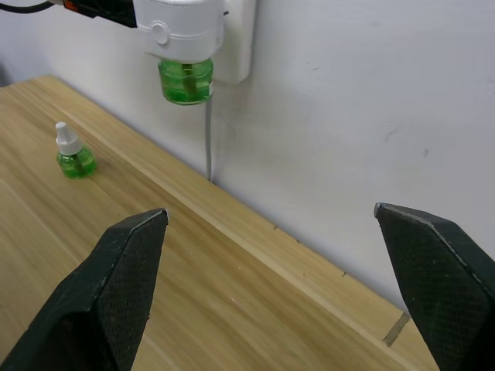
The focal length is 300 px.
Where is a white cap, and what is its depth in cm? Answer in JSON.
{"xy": [69, 143], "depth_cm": 41.4}
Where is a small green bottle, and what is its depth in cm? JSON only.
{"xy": [76, 161], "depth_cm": 42.3}
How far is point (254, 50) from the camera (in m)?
0.286
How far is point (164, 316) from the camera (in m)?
0.300
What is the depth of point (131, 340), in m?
0.070
